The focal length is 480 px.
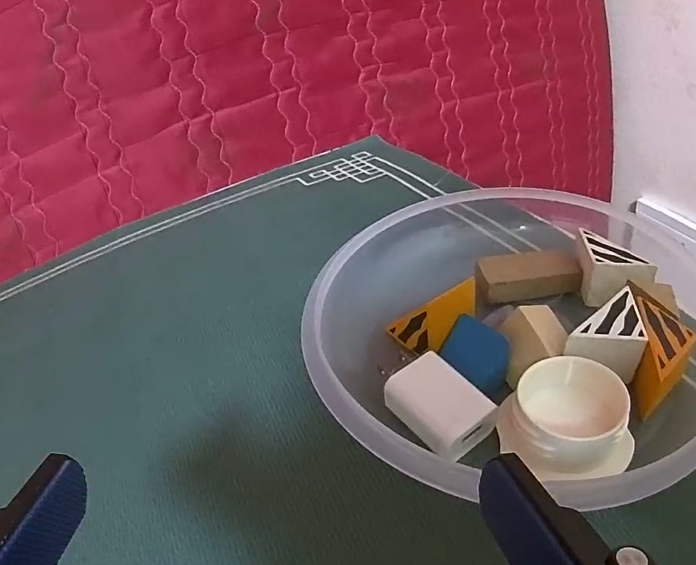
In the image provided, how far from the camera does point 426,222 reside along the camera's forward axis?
297 mm

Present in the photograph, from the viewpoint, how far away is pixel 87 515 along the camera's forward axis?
18.3 cm

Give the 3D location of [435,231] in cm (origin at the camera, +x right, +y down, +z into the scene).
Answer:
(5.5, -3.2, 29.8)

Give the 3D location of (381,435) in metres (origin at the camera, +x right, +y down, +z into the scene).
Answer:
(0.013, 0.054, 0.166)

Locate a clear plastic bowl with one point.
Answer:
(338, 268)

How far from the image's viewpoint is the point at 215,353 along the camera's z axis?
0.27 m

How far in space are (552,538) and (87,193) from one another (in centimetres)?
48.0

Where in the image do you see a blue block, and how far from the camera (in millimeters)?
(475, 354), 210 millimeters

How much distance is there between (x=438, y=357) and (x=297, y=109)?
1.213ft

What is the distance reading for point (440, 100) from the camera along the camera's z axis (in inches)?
22.05

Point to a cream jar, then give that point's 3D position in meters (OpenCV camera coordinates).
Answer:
(573, 405), at (0.091, 0.047, 0.174)

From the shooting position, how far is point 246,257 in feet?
1.16

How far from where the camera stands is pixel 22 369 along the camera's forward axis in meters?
0.28

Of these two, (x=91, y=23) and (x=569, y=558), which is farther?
(x=91, y=23)

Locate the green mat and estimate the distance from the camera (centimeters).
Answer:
(166, 378), 25.7 centimeters

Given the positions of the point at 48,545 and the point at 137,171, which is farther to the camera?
the point at 137,171

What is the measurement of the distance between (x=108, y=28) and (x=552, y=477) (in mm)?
480

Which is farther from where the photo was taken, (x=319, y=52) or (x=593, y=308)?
(x=319, y=52)

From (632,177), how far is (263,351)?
800mm

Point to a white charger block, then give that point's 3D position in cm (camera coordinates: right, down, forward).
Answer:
[440, 405], at (3.8, 4.9, 18.9)

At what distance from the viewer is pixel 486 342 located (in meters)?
0.21

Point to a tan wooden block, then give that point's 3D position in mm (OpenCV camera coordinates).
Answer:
(526, 272), at (101, -7, 261)

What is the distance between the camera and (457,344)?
0.712ft
